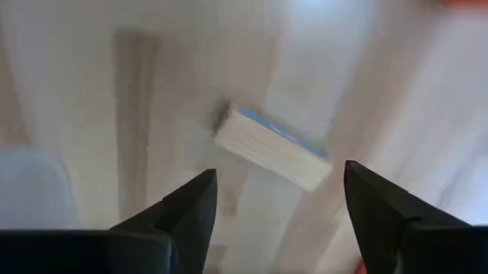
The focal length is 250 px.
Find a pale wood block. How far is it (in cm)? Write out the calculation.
Position in the image: (271, 148)
Edges: (218, 119), (327, 174)
Apparent span = sqrt((327 - 218)**2 + (174 - 119)**2) = 122 px
Real span ~ 8.1 cm
Distance from the camera = focal length * real span / apparent span = 250 * 8.1 / 122 = 16.6 cm
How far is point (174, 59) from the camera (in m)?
0.133
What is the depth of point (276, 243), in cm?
20.7
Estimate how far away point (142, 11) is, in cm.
12.2
